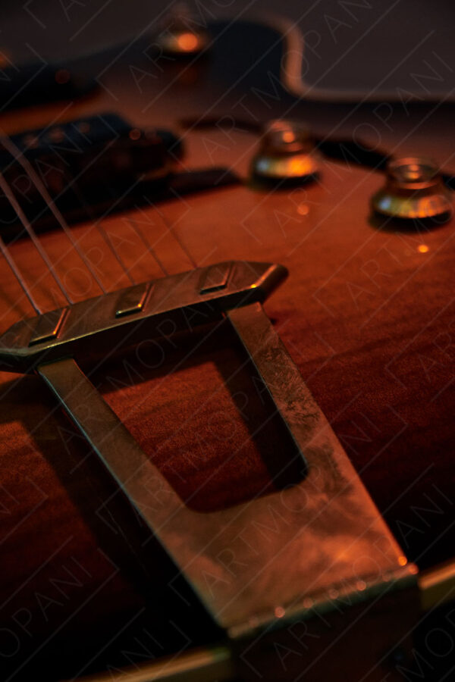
* **range point (230, 373) to the gold tone knob at (285, 154):** 12.0 cm
* **range point (340, 305) to point (325, 290):** 0.9 cm
* **farthest of the gold tone knob at (285, 154) and point (252, 537):** the gold tone knob at (285, 154)
* **estimated depth of point (325, 290):** 29.7 cm
* **measured depth of point (340, 305):** 29.0 cm
* **point (230, 373) range from camera:** 26.9 cm
